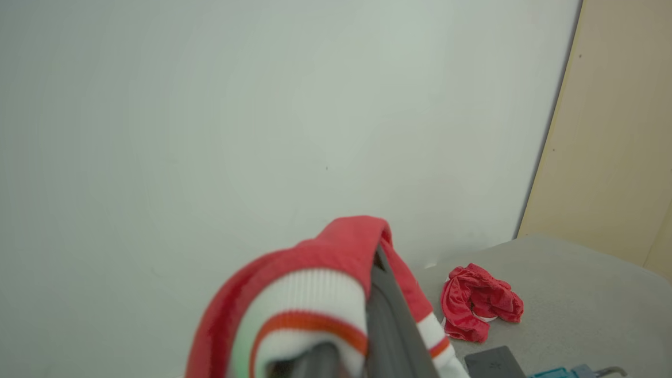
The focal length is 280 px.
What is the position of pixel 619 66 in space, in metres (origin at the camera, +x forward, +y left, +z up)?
(1.153, -1.241, 0.543)

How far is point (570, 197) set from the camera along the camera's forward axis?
1.345 m

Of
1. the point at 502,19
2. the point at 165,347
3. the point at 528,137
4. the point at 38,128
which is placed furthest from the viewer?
the point at 528,137

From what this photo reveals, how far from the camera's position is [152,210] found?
56.6 centimetres

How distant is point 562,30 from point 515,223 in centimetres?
100.8

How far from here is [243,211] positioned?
675 millimetres

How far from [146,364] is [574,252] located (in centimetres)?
128.7

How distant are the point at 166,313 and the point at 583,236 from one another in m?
1.773

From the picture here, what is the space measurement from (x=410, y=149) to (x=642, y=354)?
29.30 inches

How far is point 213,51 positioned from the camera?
0.566 meters

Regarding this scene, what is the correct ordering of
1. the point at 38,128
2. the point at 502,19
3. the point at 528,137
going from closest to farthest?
the point at 38,128
the point at 502,19
the point at 528,137

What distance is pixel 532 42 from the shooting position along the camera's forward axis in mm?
1205

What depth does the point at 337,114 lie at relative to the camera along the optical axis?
0.762 m

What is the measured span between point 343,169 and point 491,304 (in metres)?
0.498

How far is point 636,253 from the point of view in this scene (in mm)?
1155

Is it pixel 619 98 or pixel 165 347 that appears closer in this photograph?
pixel 165 347

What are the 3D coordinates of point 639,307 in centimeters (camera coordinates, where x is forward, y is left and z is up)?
(60.4, -74.4, -28.6)

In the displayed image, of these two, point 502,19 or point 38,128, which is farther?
point 502,19

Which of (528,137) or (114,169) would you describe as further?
(528,137)

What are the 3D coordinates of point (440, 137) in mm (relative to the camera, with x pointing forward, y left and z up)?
(1016, -382, 188)

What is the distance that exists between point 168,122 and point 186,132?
36mm

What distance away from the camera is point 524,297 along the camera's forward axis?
63.5 cm

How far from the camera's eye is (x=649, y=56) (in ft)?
3.496
